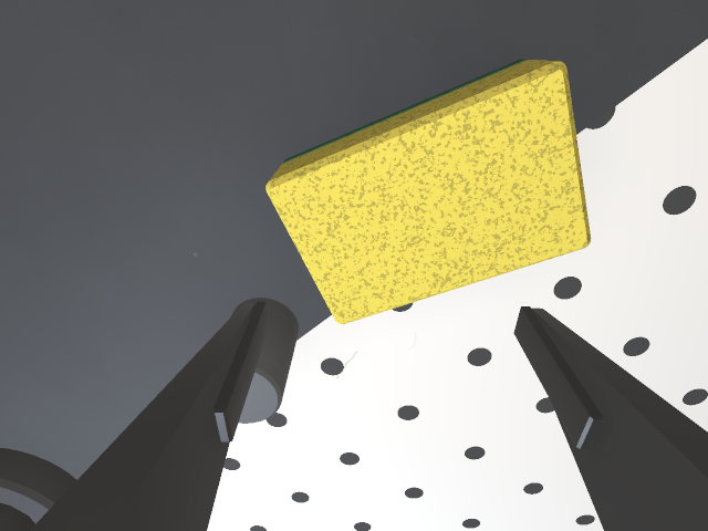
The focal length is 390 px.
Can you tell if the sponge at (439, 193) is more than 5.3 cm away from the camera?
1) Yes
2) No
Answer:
1
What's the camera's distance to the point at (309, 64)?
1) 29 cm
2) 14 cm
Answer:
2
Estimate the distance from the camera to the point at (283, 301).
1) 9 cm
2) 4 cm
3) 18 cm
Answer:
3
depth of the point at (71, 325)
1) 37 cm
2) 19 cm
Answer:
2
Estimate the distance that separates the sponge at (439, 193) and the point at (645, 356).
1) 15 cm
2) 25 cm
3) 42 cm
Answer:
1
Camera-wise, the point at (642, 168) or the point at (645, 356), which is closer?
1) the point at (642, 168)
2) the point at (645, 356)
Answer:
1
